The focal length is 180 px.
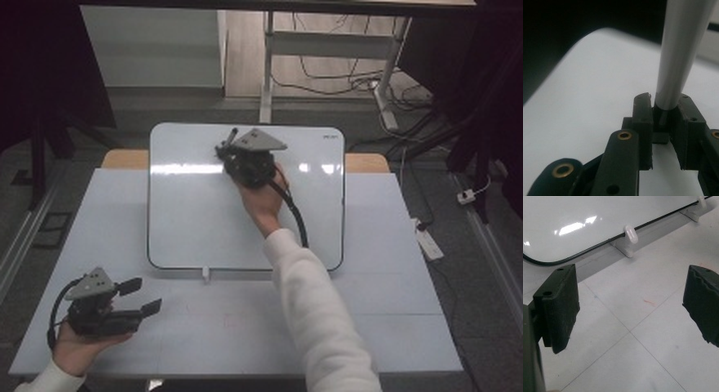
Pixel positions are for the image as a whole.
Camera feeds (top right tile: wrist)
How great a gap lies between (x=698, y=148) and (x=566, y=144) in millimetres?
110

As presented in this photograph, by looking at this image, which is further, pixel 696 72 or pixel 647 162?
pixel 696 72

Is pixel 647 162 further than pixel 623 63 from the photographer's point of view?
No

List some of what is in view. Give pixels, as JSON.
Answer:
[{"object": "slim grey marker", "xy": [678, 52]}]

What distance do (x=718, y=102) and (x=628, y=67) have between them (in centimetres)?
8.0

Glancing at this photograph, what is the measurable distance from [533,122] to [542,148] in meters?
0.03

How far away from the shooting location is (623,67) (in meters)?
0.16

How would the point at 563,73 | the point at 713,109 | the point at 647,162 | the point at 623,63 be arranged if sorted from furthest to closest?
the point at 563,73 > the point at 623,63 > the point at 713,109 > the point at 647,162

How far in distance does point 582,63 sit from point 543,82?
50mm

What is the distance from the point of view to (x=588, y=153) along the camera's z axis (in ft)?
0.44

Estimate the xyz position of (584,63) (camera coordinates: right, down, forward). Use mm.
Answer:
(-36, -36, 188)

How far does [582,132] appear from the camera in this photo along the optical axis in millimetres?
146

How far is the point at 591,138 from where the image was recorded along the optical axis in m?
0.14

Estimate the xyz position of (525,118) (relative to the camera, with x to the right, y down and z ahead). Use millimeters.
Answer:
(-94, 21, 191)

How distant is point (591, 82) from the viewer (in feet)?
0.56

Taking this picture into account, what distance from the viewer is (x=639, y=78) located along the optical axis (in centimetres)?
14.4

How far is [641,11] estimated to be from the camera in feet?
3.52

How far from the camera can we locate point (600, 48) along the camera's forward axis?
18.8 cm
